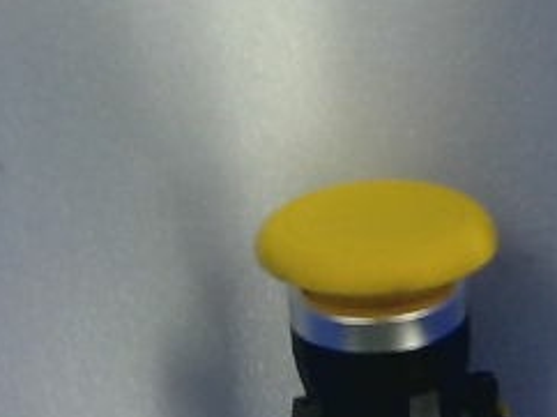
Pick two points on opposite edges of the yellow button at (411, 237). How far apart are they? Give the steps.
True span: about 4.0 cm
Edge pixels: (259, 256), (494, 227)
Span in pixels = sqrt((494 - 259)^2 + (256 - 227)^2) = 237 px
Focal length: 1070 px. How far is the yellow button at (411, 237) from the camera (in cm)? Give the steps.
Distance = focal length * true span / span in pixels = 1070 * 4.0 / 237 = 18.1 cm
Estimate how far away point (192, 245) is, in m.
0.19
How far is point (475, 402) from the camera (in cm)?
17.5
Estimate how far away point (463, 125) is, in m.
0.19
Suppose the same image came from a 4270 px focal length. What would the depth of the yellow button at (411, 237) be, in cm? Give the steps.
Distance = focal length * true span / span in pixels = 4270 * 4.0 / 237 = 72.1 cm
